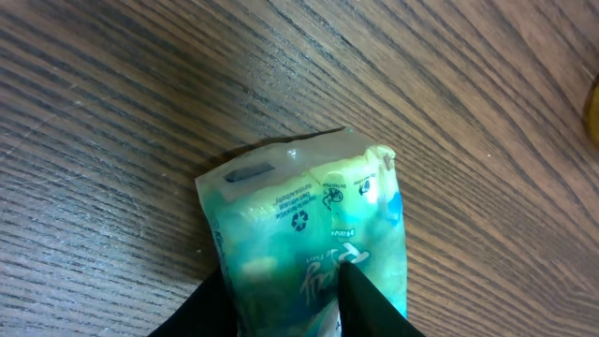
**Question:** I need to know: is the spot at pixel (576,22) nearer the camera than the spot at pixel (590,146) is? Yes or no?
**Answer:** yes

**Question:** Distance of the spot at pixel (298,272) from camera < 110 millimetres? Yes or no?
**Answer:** yes

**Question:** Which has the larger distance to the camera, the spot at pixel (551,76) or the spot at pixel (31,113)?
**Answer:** the spot at pixel (551,76)

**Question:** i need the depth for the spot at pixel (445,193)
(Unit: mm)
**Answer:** 116 millimetres

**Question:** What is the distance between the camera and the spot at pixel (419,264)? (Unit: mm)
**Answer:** 123 millimetres

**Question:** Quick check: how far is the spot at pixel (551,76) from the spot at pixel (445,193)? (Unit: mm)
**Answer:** 59 millimetres

